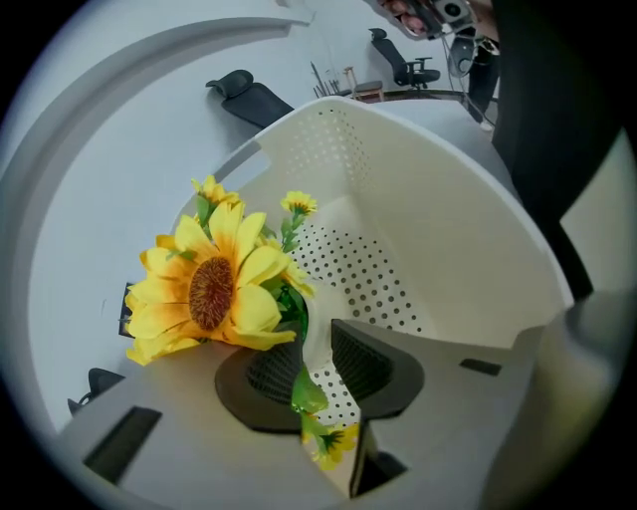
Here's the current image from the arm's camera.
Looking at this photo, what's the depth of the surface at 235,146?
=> 672 millimeters
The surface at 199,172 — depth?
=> 539 millimeters
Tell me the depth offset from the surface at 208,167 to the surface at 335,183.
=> -377 millimeters
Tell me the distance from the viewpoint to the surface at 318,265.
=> 198 millimeters
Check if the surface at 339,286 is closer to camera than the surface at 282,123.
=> no
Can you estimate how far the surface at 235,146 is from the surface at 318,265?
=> 886 millimeters
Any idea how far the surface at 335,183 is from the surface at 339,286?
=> 137 millimeters
